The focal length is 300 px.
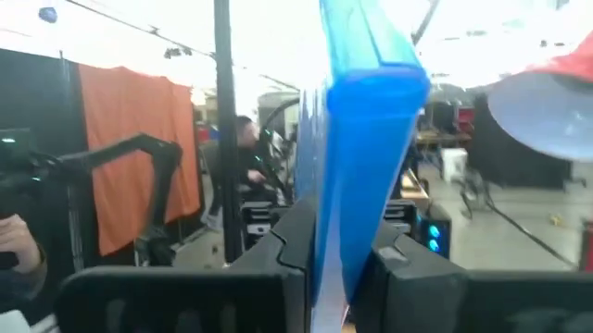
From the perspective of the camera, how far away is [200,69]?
4.004 meters

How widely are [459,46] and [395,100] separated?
16.587ft

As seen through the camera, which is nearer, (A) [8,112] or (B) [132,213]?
(A) [8,112]

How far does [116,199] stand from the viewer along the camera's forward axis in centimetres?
284.8

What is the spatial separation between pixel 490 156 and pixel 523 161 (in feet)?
1.332

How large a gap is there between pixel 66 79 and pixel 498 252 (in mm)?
4494

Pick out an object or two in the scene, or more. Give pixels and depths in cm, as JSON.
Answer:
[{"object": "blue case", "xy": [365, 139], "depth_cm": 5.4}]

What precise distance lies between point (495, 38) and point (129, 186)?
491.4 centimetres

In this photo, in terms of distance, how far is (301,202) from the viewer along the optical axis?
3.95 inches

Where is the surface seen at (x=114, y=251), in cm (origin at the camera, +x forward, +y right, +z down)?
(281.4, -172.7, 79.9)

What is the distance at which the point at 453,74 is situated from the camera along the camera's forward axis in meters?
4.371

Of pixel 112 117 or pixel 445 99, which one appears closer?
pixel 112 117

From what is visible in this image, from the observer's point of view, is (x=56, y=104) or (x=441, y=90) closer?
(x=56, y=104)

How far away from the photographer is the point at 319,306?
8.7 cm

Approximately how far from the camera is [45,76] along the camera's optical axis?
2.430 meters

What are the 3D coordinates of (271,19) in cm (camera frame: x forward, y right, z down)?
(316.8, -26.4, -156.3)

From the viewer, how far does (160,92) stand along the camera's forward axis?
3276mm

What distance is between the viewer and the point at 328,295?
83 mm
